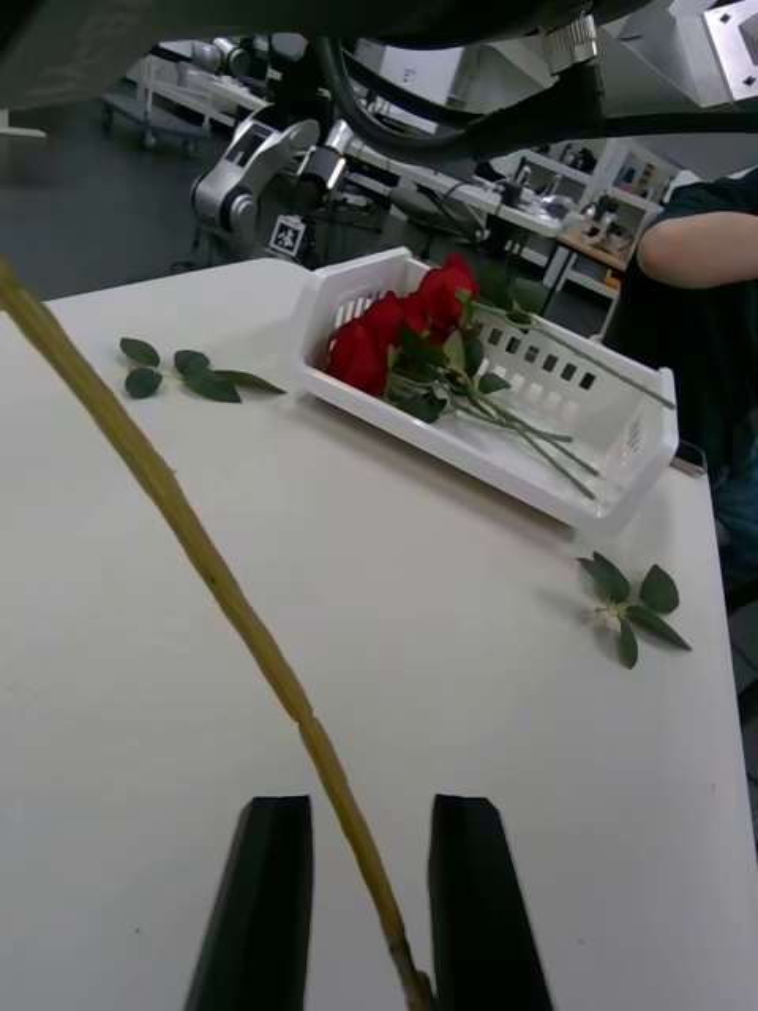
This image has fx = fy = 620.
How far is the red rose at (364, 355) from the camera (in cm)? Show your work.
Actual size ≈ 5.9 cm
Opposite edges: (332, 345), (388, 364)
Size in pixels = sqrt((388 - 332)^2 + (364 - 345)^2) = 59 px
Depth = focal length * actual size / size in pixels = 620 * 5.9 / 59 = 62.0 cm
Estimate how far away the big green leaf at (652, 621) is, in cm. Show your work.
Actual size ≈ 5.4 cm
Opposite edges: (628, 608), (684, 640)
Size in pixels = sqrt((684 - 628)^2 + (640 - 608)^2) = 64 px
Depth = focal length * actual size / size in pixels = 620 * 5.4 / 64 = 52.3 cm
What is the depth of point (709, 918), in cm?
32.4
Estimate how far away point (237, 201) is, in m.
1.86
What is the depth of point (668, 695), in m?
0.45
